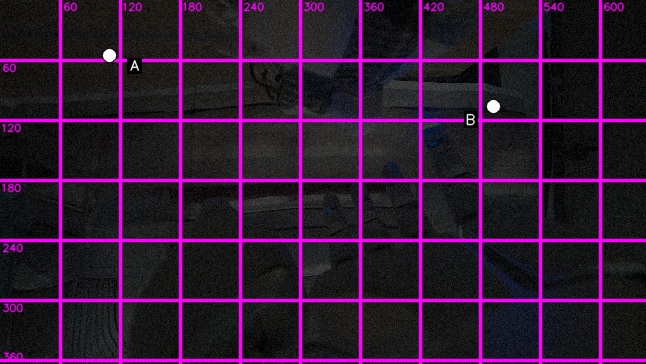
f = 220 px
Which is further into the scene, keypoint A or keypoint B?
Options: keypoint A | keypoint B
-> keypoint B
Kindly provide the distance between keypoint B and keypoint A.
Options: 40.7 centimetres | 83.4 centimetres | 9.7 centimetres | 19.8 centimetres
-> 83.4 centimetres
